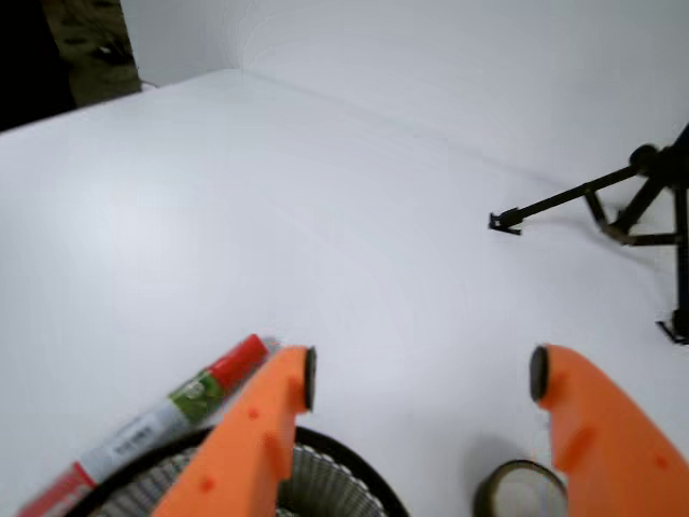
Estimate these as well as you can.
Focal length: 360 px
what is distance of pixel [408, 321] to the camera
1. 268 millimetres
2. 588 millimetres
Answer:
1
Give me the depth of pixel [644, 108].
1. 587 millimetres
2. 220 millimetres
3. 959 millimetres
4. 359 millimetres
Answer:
4
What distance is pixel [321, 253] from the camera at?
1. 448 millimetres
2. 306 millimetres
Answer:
2
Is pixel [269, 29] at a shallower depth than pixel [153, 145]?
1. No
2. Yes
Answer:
1
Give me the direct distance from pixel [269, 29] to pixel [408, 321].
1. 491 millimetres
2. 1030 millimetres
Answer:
1
